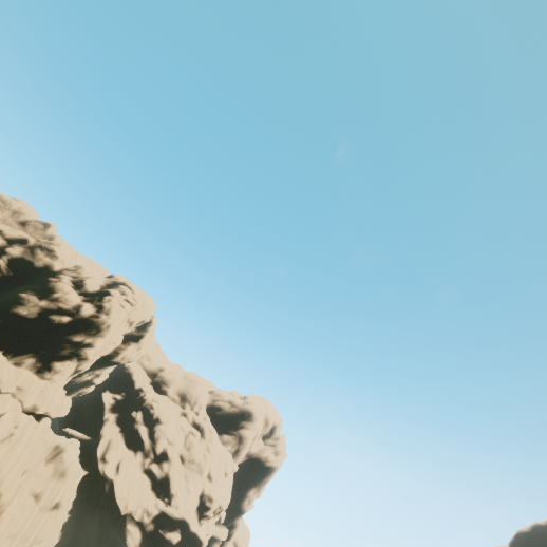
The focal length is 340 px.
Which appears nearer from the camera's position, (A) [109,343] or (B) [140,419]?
(A) [109,343]

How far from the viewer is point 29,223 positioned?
165 feet

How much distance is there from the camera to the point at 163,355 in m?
78.4

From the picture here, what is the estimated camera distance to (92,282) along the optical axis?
4555cm

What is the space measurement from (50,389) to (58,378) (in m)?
1.38

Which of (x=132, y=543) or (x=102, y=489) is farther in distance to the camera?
(x=102, y=489)

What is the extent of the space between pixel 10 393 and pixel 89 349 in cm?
900

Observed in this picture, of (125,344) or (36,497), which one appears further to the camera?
(125,344)

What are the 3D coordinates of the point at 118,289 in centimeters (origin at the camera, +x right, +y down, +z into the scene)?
(-2216, 221, 4715)

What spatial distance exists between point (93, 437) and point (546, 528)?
86300mm

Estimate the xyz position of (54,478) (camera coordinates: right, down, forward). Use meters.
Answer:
(-24.16, 22.40, 37.32)

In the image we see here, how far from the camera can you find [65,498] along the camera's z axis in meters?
38.1

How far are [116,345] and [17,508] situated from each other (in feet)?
66.7

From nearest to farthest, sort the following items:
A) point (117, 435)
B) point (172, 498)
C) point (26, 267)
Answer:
1. point (26, 267)
2. point (172, 498)
3. point (117, 435)

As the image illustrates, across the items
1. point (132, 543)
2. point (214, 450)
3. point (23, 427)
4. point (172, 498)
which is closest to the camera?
point (23, 427)

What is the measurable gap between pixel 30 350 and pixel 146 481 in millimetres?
25074

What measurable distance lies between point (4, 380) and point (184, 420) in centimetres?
3449

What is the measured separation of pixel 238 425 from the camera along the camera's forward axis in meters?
81.2

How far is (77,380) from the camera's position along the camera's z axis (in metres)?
49.5

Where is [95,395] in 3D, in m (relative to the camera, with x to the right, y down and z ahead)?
(-31.82, 21.49, 59.89)

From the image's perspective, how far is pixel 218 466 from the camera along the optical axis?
60179 mm

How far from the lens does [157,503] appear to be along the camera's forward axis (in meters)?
46.3

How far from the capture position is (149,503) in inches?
1791
